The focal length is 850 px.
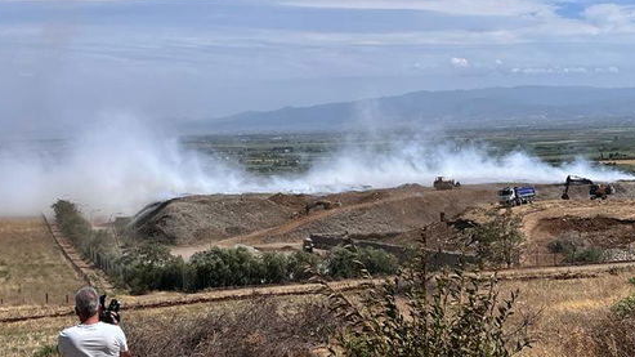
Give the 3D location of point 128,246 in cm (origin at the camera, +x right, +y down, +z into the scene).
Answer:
(-1171, 424, 5325)

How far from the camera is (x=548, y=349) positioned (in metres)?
10.0

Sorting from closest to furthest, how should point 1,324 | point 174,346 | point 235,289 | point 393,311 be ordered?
point 393,311 → point 174,346 → point 1,324 → point 235,289

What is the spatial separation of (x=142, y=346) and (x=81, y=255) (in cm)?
4401

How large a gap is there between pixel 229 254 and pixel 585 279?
16.6 m

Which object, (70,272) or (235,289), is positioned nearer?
(235,289)

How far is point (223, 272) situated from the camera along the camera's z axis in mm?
36796

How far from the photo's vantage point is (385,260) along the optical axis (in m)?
35.2

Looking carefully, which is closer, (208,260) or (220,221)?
(208,260)

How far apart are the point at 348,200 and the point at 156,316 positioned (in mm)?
45594

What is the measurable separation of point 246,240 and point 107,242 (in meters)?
8.83

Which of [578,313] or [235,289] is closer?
[578,313]

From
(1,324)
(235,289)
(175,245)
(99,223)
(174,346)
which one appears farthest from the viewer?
(99,223)

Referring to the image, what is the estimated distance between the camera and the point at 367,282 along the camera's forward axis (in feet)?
27.8

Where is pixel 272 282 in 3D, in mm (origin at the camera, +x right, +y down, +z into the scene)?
(-1916, 4448, 36319)

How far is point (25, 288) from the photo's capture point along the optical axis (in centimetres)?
4104

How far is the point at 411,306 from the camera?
8.17 metres

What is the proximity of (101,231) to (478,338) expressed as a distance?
56355 mm

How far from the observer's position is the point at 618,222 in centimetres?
4406

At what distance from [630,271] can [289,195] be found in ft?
151

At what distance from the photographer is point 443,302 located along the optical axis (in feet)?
27.3

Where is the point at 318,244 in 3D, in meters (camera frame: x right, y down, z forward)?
(0.08, 3.76, 48.65)

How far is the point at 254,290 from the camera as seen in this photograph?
3168 cm
